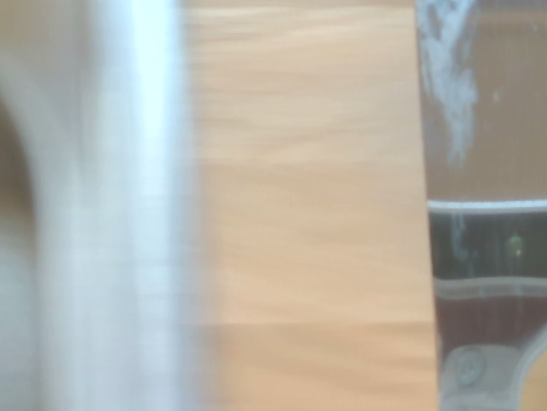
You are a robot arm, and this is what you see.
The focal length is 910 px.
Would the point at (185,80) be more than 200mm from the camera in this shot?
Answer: Yes
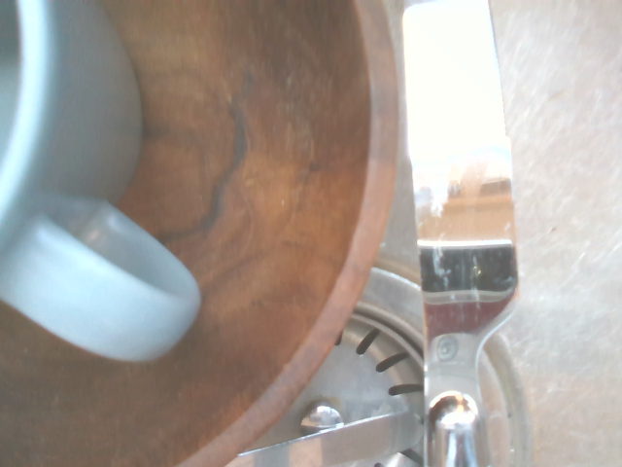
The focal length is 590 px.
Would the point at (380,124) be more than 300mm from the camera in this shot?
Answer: No
